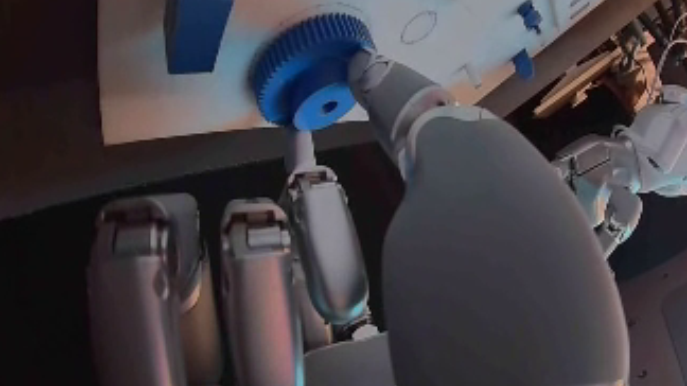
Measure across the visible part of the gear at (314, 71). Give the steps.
Real span ~ 4.6 cm
Opposite edges: (291, 26), (337, 117)
Span in the image = sqrt((337 - 291)**2 + (117 - 26)**2) = 102 px
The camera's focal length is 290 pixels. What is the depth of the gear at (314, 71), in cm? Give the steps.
Depth = focal length * real span / span in the image = 290 * 4.6 / 102 = 13.1 cm
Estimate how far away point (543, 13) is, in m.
0.213
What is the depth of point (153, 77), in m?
0.085
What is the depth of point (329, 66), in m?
0.121
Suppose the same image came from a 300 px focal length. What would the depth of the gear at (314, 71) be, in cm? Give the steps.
Depth = focal length * real span / span in the image = 300 * 4.6 / 102 = 13.5 cm
